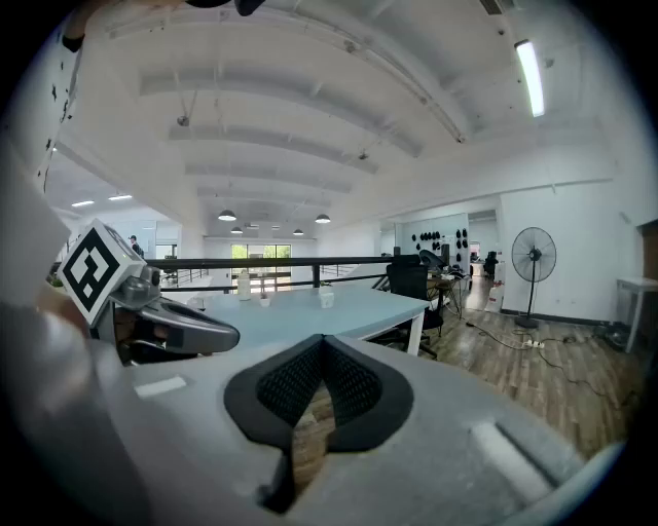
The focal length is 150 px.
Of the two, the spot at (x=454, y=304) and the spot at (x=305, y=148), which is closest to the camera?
the spot at (x=454, y=304)
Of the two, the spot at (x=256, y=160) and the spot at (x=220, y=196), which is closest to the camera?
the spot at (x=256, y=160)
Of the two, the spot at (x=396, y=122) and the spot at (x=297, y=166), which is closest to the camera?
the spot at (x=396, y=122)
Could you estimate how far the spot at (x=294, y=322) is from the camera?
approximately 2.0 ft
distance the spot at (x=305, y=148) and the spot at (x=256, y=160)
approximately 4.6 ft
